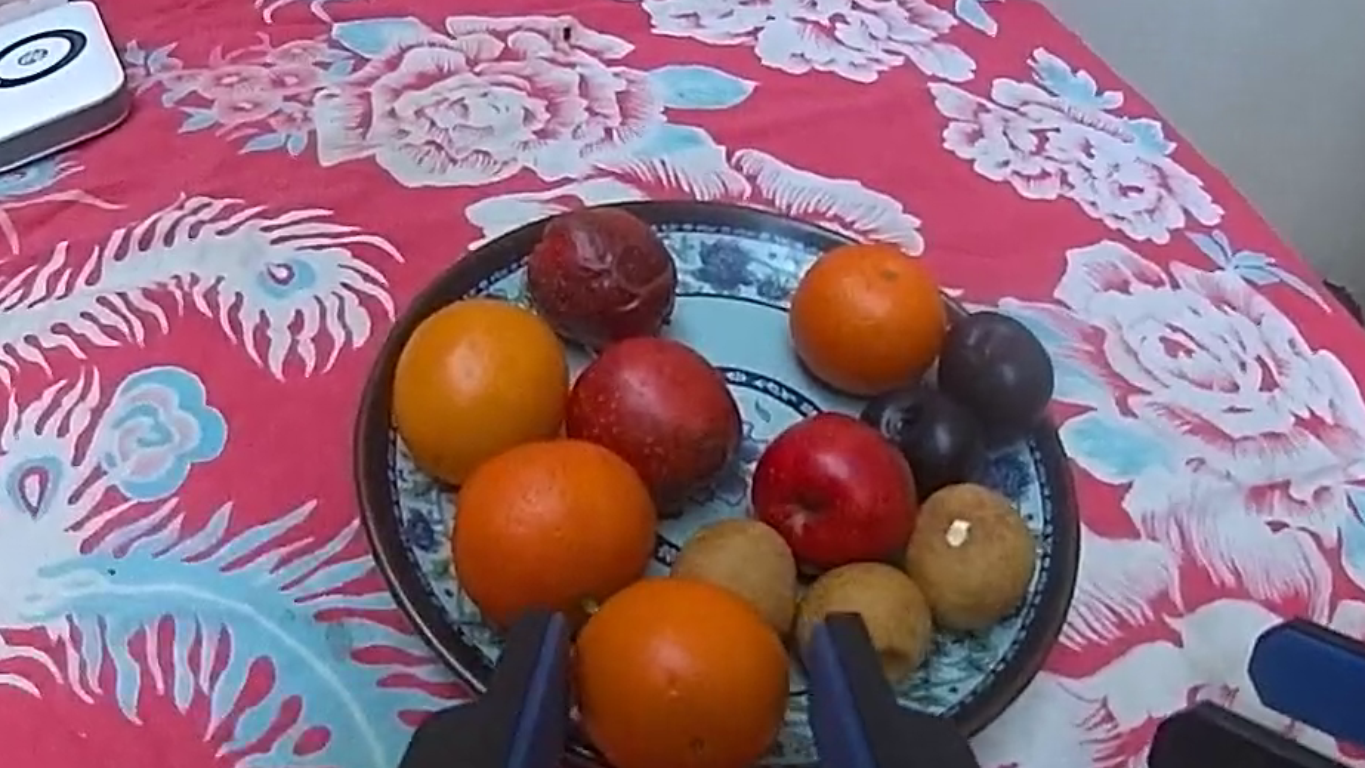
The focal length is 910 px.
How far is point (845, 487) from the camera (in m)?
0.156
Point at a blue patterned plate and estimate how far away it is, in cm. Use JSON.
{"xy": [738, 256], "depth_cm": 22.7}
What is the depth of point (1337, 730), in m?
0.127
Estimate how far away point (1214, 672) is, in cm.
17.3
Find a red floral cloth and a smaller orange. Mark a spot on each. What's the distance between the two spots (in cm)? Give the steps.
Red floral cloth: pixel (24, 577), depth ≈ 14.5 cm
Smaller orange: pixel (870, 317), depth ≈ 19.0 cm
Gap across the image ≈ 18.0 cm
Depth gap = 19.0 − 14.5 = 4.5 cm
Distance = √(gap across the image² + depth gap²) = √(18.0² + 4.5²) = 18.6 cm
